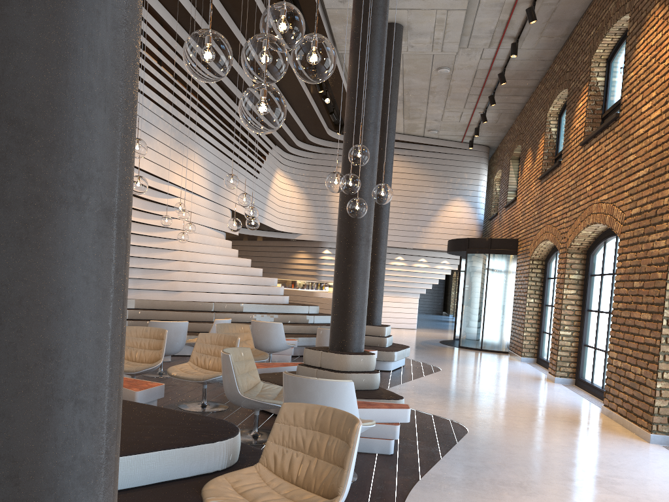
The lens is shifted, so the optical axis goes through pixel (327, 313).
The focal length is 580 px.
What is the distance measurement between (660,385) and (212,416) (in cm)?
454

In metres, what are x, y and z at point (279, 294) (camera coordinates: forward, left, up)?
(12.13, 1.01, 0.40)

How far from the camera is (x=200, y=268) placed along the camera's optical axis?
10621 mm

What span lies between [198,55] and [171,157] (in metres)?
8.02

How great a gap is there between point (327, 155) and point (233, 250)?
285 inches

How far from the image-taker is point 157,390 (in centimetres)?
524

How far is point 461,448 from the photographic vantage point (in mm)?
5189

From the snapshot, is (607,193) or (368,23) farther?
(607,193)

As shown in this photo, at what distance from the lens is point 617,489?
172 inches

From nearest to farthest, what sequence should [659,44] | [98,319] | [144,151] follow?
1. [98,319]
2. [144,151]
3. [659,44]

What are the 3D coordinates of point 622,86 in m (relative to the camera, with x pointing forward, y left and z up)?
(8.22, -4.20, 3.23)

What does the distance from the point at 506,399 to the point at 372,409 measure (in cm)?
355

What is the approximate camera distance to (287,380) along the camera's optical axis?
13.2 feet

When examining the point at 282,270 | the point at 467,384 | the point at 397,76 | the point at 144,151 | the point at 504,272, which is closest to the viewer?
the point at 144,151

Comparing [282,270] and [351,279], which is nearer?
[351,279]

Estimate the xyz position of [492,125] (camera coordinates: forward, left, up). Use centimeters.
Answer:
(1623, -463, 528)

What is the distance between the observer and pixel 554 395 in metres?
8.44

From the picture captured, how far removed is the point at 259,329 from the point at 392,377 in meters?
2.22

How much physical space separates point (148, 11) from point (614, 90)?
7.05 metres

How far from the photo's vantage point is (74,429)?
2.36 ft

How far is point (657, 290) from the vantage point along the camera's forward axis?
598cm

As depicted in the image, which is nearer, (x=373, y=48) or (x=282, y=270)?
(x=373, y=48)

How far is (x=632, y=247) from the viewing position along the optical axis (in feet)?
22.2
